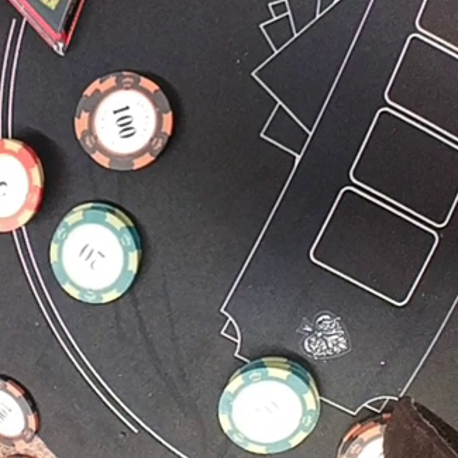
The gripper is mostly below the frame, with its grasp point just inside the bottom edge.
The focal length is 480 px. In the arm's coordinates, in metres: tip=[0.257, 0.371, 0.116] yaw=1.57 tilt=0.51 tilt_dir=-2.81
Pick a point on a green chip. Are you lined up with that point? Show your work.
Green chip: pixel (96, 245)
Where the gripper would land: (231, 327)
Gap right in the picture ≈ -0.055 m
Gap up in the picture ≈ 0.034 m
Picture right, in the arm's axes = (cos(yaw), sin(yaw)) = (cos(1.57), sin(1.57)) = (0.001, 1.000)
Picture up, in the arm's axes = (-sin(yaw), cos(yaw)) = (-1.000, 0.001)
Move = gap right × picture right + gap up × picture up = -0.055 × (0.001, 1.000) + 0.034 × (-1.000, 0.001) = (-0.034, -0.055) m
Target = tip + move = (0.257, 0.371) + (-0.034, -0.055) = (0.223, 0.316) m
Length of the move = √((-0.034)² + (-0.055)²) = 0.065 m
Lined up (within 0.02 m)? 0.065 ≥ 0.02, so no
